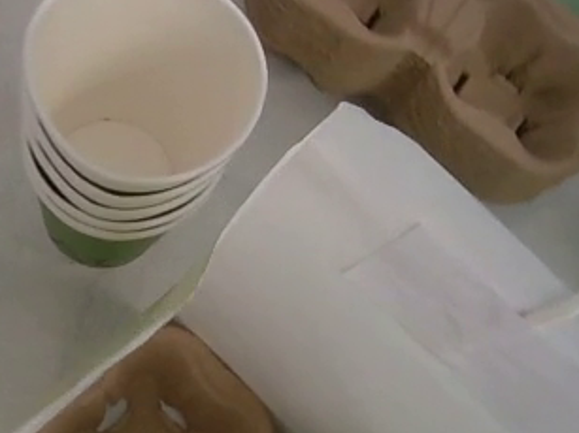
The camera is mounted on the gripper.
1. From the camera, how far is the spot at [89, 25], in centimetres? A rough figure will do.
Roughly 27 centimetres from the viewpoint.
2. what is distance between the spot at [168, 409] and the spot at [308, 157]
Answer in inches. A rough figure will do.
My estimate is 9 inches.
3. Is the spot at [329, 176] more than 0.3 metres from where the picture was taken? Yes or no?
no
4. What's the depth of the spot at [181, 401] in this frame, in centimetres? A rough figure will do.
Somewhere near 37 centimetres.
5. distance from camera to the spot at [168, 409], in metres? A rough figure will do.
That's 0.38 metres.
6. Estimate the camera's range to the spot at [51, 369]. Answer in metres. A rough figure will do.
It's about 0.38 metres away.
